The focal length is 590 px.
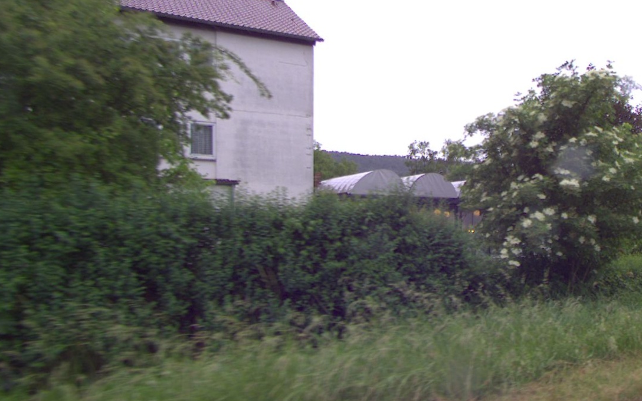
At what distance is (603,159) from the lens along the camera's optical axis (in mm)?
9239

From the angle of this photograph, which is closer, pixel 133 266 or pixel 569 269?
pixel 133 266

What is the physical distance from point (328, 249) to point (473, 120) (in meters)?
4.33

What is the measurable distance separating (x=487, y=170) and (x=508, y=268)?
7.47ft

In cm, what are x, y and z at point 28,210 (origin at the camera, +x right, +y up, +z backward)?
(-267, -11, -591)

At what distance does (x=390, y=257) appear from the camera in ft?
25.8

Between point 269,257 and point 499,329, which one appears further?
point 269,257

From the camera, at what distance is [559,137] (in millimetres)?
9765

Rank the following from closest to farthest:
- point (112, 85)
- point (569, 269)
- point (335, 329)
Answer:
point (335, 329) → point (112, 85) → point (569, 269)

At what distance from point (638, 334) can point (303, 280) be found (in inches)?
163

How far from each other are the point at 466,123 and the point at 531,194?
6.46 feet

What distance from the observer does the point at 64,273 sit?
592cm

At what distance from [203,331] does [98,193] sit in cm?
182

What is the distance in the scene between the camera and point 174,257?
253 inches

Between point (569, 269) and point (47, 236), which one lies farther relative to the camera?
point (569, 269)

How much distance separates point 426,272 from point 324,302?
5.68ft

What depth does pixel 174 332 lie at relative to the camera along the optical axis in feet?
21.5

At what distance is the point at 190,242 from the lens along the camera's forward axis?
6.70 metres

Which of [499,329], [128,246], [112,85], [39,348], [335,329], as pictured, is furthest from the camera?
[112,85]

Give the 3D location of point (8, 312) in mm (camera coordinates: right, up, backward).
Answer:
(-2675, -953, -5517)

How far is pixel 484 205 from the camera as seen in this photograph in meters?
10.5

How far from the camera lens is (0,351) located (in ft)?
17.2

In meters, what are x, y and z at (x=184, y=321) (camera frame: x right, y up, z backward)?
(-1.48, -1.30, -6.72)
